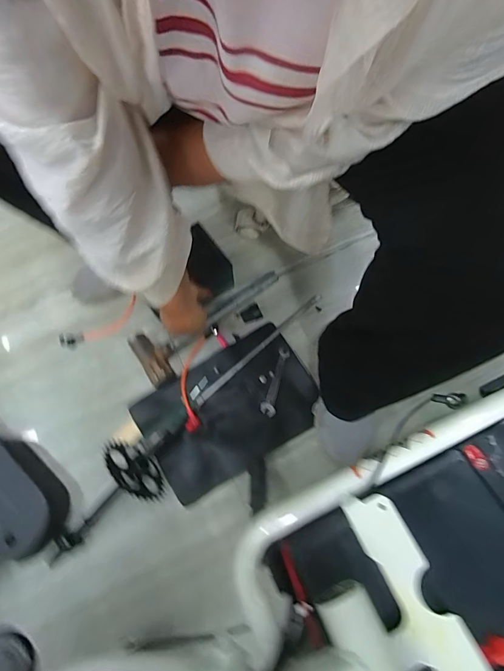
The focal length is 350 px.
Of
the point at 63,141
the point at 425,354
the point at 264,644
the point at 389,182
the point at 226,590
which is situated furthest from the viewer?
the point at 226,590

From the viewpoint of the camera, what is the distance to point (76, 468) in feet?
1.85

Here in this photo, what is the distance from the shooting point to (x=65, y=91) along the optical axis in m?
0.21

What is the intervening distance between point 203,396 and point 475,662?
444 mm

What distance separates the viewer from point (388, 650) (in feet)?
0.90

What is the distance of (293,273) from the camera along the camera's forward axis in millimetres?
678

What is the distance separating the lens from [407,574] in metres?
0.30

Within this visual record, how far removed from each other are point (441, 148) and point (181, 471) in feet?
1.83

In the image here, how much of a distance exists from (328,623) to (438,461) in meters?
0.18

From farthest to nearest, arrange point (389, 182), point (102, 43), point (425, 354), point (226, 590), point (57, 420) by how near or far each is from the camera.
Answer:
point (57, 420) → point (226, 590) → point (389, 182) → point (425, 354) → point (102, 43)

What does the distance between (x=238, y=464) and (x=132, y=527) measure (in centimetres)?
19.8

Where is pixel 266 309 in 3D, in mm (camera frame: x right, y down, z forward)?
(26, -49, 654)

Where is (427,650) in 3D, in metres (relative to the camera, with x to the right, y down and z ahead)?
(0.140, 0.251, 0.281)

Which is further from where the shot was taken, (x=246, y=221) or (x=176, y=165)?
(x=246, y=221)

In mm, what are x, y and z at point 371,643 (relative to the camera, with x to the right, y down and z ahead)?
(91, 234, 268)

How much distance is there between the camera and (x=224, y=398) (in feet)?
1.99

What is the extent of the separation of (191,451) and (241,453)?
0.08 metres

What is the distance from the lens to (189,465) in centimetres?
57.6

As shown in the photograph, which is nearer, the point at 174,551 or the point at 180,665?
the point at 180,665

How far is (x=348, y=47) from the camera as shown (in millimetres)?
139

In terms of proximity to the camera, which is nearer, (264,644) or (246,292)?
(264,644)

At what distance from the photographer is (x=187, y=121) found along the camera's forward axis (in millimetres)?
322

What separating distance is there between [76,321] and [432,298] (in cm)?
60.1
